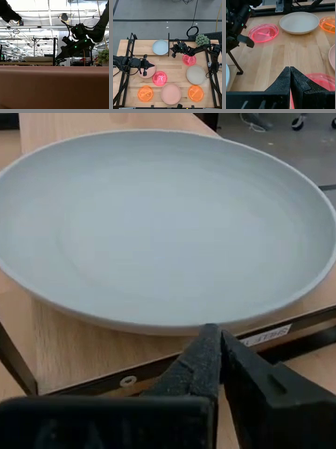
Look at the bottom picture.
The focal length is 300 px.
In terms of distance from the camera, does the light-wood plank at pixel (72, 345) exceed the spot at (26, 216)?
no
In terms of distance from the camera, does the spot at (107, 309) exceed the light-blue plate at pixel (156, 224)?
no
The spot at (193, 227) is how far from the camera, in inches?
approximately 7.8 inches
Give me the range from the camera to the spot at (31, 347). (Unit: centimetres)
approximately 17.9 centimetres
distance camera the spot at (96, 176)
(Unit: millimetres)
approximately 213 millimetres
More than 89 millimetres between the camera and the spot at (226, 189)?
yes
